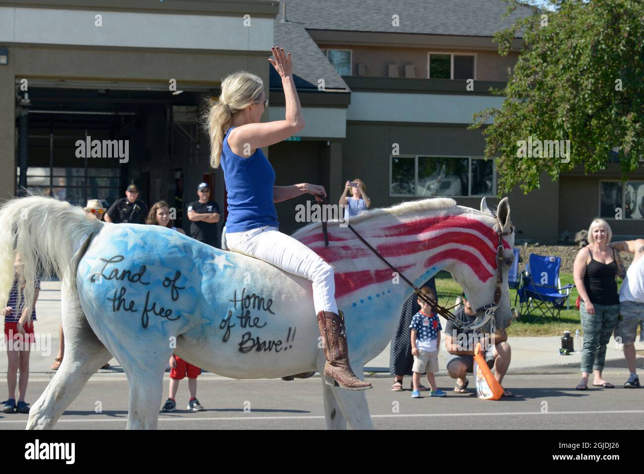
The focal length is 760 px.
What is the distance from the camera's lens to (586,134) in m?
19.4

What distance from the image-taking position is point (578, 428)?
757 centimetres

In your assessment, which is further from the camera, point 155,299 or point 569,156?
point 569,156

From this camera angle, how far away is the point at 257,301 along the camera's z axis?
14.9 ft

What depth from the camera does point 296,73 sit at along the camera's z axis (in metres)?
22.6

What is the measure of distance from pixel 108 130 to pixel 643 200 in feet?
77.5

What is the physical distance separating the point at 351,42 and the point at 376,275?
22.7 m

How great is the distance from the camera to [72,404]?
8.66m

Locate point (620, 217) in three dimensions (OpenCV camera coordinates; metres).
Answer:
(10.94, -0.71, 27.73)

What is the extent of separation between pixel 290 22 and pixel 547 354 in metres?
18.0

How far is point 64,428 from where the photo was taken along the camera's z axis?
728 centimetres

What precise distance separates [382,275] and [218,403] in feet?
14.9

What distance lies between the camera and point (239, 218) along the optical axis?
473 centimetres

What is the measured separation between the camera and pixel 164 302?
172 inches

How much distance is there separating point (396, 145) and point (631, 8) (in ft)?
21.6

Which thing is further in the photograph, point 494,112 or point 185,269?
point 494,112

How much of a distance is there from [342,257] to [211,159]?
3.45 feet

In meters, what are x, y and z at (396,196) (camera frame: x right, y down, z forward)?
(2.51, -1.36, 25.69)

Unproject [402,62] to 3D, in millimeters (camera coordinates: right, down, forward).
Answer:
(2861, -6214, 26922)

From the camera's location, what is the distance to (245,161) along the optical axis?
461 cm

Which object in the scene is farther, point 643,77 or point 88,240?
point 643,77
